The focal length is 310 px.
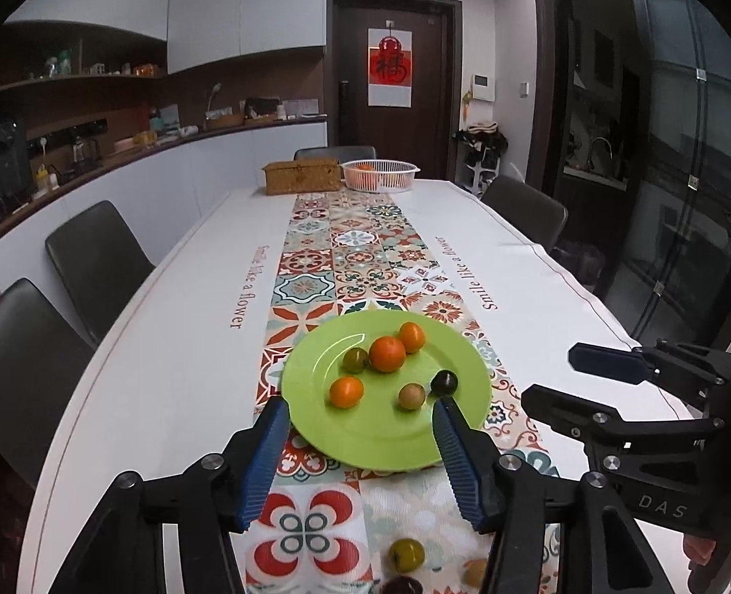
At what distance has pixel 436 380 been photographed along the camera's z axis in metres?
0.300

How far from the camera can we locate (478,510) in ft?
0.204

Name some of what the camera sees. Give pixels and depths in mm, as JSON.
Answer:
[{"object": "white tablecloth", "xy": [173, 334], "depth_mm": 390}, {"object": "green plate", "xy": [380, 435], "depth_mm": 265}, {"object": "wicker box", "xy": [302, 177], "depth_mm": 961}, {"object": "green tomato", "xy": [356, 360], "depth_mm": 322}, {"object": "white basket", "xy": [380, 175], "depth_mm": 923}]

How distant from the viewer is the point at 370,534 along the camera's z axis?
7.52 inches

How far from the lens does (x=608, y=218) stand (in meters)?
1.872

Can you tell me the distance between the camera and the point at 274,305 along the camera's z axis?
45.0 centimetres

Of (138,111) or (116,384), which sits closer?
(116,384)

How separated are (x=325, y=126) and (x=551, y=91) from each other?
143.4 cm

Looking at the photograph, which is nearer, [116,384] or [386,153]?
[116,384]

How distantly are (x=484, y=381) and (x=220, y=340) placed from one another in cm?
33.1

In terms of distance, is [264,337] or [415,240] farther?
[415,240]

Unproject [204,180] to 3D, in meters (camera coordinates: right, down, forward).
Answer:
(-1.036, -0.781, 1.732)

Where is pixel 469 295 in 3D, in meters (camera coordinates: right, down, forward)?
(0.164, -0.004, 0.474)

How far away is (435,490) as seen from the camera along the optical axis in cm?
22.4

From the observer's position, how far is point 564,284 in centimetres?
52.1

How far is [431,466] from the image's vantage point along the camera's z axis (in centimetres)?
24.3

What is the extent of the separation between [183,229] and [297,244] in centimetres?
132.7

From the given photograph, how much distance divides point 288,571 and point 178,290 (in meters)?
0.486
